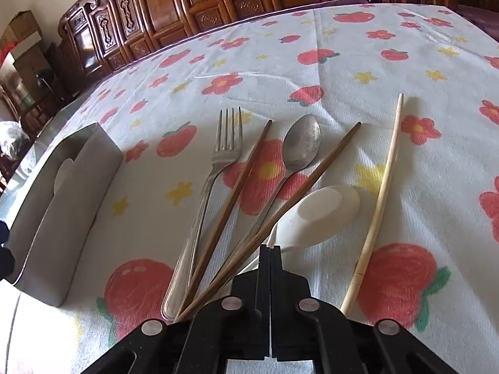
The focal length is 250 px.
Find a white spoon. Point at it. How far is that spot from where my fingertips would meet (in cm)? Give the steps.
Where the fingertips would meet: at (271, 261), depth ≈ 12.9 cm
White spoon: at (325, 210), depth ≈ 13.6 cm
Forward = object depth − fingertip depth = 13.6 − 12.9 = 0.7 cm
Right of the fingertips ≈ 2.9 cm
Down from the fingertips ≈ -2.6 cm
Total distance = √(forward² + right² + down²) = √(0.7² + 2.9² + (-2.6)²) = 4.0 cm
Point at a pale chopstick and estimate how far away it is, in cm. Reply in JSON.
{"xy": [382, 193], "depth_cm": 14.3}
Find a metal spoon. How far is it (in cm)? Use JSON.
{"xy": [304, 140], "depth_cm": 18.2}
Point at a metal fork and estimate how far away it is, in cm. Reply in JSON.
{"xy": [226, 144], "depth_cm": 21.9}
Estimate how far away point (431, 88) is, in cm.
19.5
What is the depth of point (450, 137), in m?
0.16
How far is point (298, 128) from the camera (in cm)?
18.6
